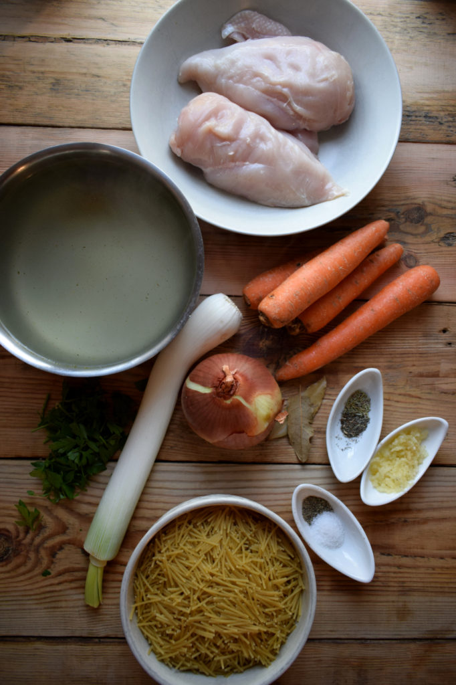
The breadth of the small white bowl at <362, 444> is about 48 millimetres.
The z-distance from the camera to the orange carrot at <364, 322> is 574 millimetres.
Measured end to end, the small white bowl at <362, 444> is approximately 107 millimetres.
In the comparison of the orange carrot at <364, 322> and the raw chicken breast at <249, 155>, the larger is the orange carrot.
